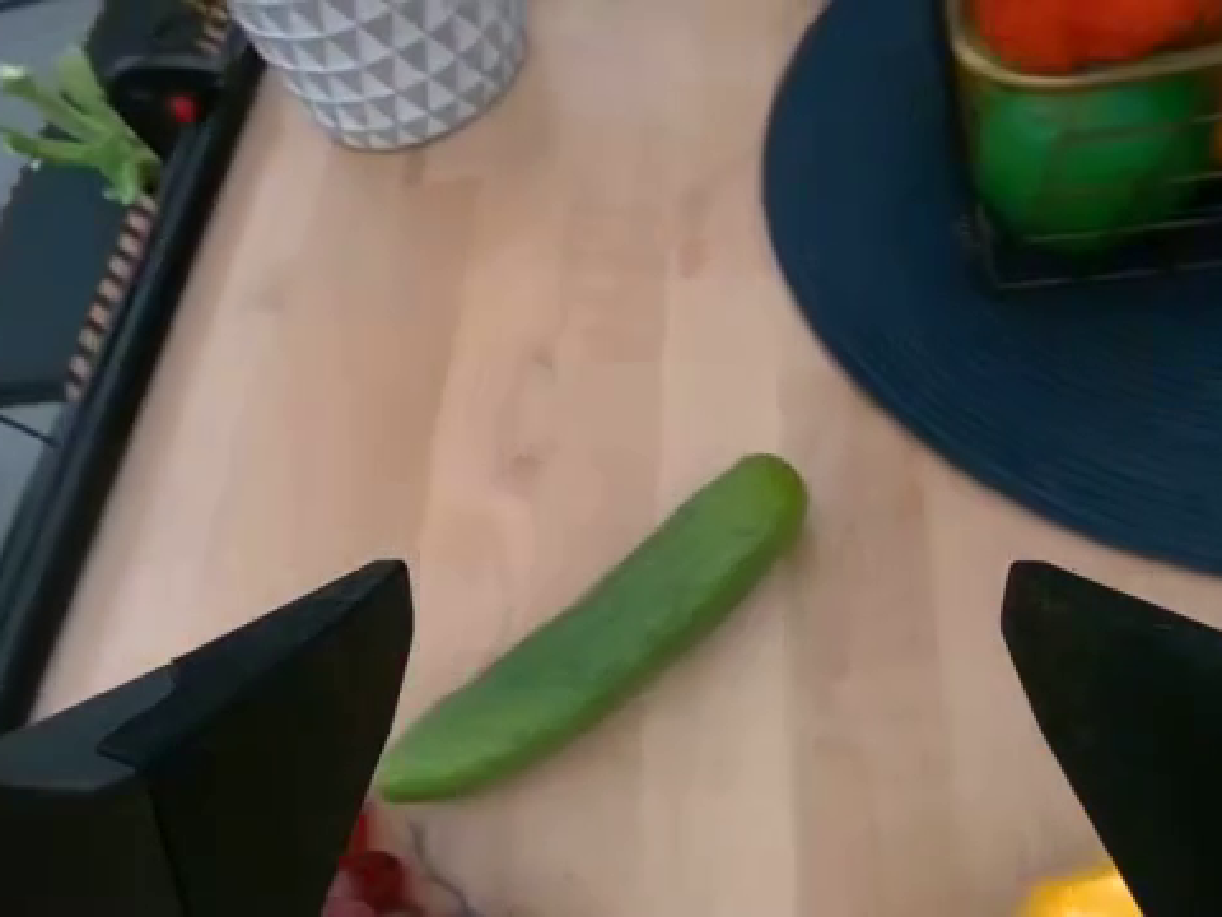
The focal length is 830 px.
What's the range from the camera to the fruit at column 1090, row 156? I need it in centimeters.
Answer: About 23.4 cm.
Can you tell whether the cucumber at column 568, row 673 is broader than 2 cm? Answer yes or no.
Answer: Yes.
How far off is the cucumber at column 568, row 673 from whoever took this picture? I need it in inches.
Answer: About 9.8 in.
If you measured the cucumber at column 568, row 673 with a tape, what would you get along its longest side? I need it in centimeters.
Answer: About 15.7 cm.
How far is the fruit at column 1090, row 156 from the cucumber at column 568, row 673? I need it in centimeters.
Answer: About 21.4 cm.
